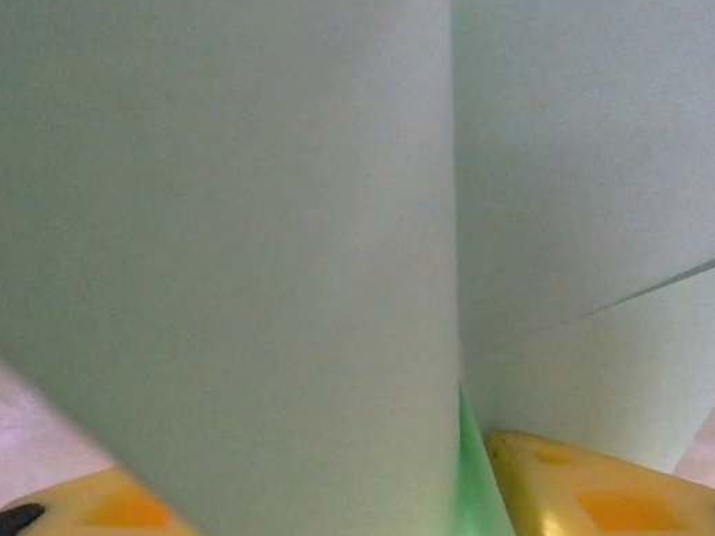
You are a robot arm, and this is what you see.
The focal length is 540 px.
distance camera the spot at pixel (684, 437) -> 3.3 in
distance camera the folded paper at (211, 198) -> 3.2 in
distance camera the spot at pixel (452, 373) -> 3.3 in
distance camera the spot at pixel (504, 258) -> 3.0 in
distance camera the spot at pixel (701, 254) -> 2.9 in
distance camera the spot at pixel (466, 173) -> 2.8 in
